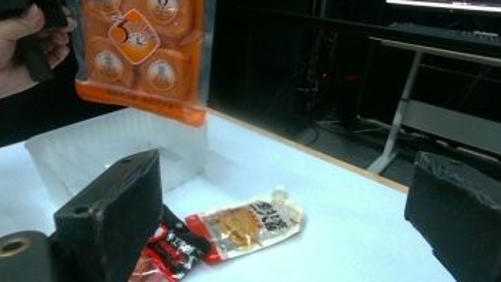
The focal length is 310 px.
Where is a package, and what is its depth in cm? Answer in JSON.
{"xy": [143, 34], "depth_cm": 35.8}
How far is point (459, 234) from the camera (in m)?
0.075
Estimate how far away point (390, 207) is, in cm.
49.0
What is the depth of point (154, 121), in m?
0.578
